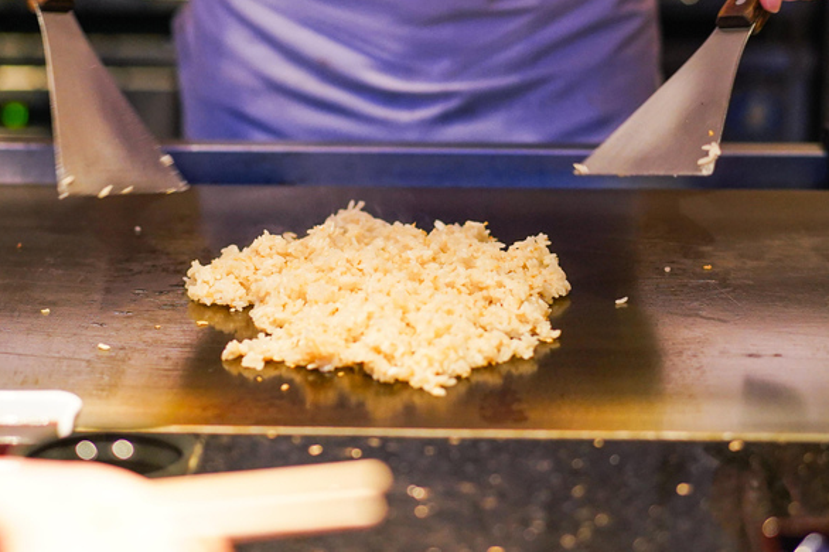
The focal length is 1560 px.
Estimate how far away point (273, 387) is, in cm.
80.0
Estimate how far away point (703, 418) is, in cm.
76.7
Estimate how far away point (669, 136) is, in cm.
93.6
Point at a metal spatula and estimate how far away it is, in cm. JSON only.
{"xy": [87, 95], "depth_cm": 95.6}
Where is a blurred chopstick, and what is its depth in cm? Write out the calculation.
Pixel: (280, 501)
Endpoints: (159, 501), (391, 484)
Apparent size = √((391 − 159)² + (501 − 484)²) = 233 px
Physical size ≈ 10.4 cm
Distance from the camera = focal length × physical size / apparent size = 1560 × 10.4 / 233 = 69.6 cm
